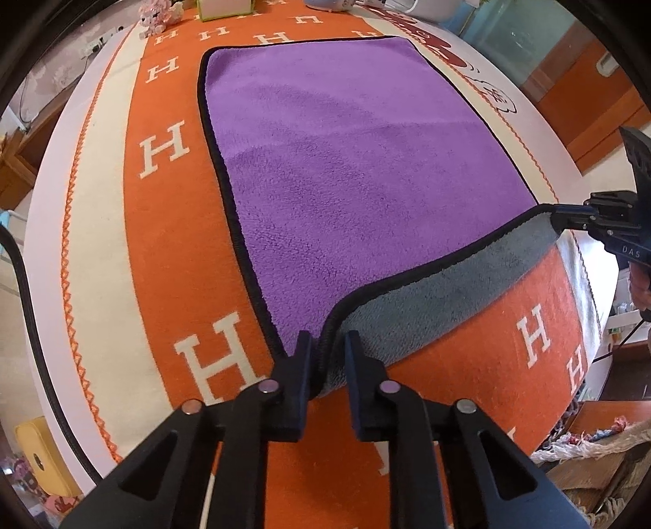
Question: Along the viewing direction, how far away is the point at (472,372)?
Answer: From where the picture was taken, the point at (472,372) is about 14.3 cm away.

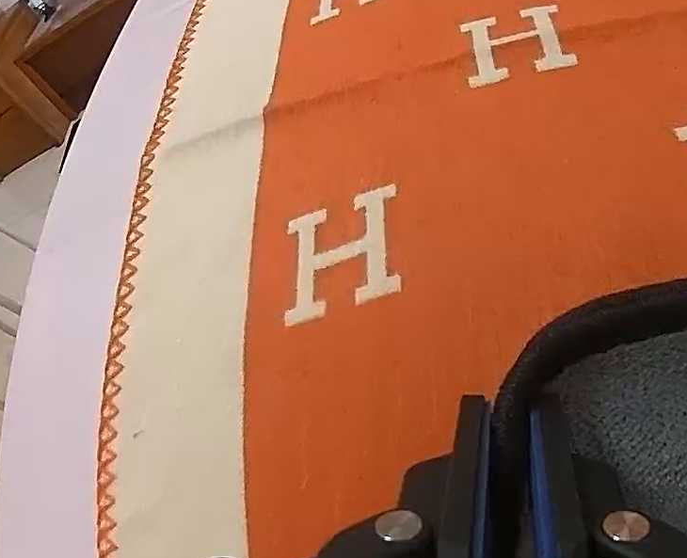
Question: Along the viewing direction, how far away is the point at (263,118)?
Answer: From where the picture was taken, the point at (263,118) is about 26.9 cm away.

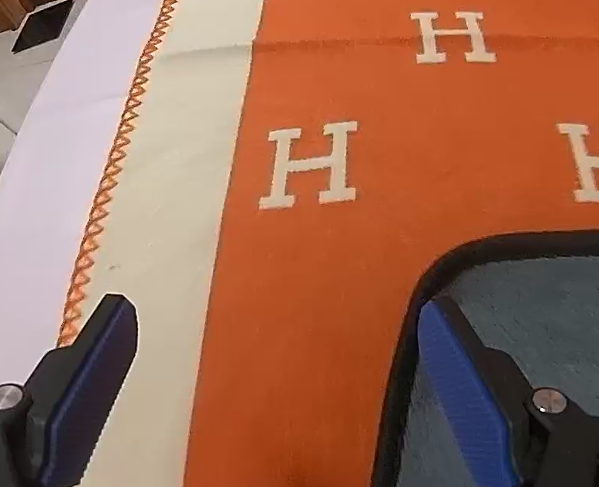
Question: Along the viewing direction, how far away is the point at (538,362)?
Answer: From where the picture was taken, the point at (538,362) is about 15.9 cm away.

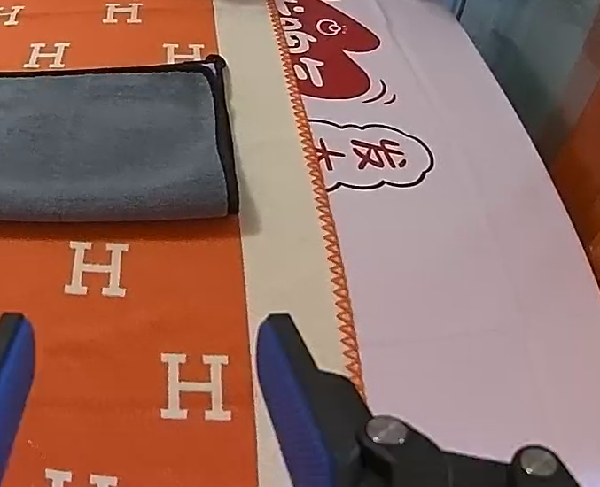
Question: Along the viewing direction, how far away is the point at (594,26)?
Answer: From where the picture was taken, the point at (594,26) is about 51.9 cm away.

